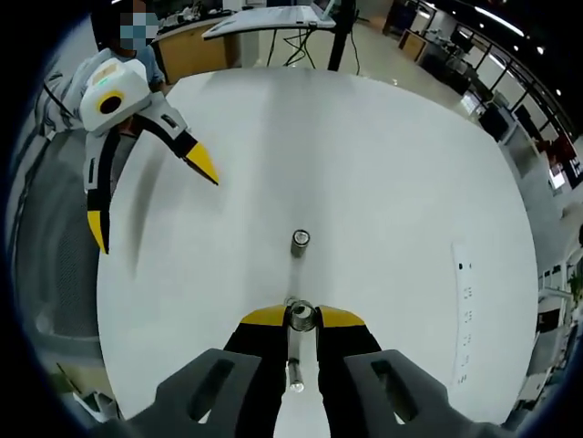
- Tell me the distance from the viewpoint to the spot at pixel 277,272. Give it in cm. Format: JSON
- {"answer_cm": 20.4}
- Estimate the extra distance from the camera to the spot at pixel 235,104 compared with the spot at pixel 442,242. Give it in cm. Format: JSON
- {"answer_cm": 5.6}
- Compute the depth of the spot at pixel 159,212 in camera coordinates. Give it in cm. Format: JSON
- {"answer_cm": 21.1}
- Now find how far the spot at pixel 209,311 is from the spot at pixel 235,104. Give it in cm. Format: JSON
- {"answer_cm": 33.7}
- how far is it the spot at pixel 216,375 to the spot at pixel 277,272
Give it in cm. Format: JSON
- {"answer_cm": 16.0}
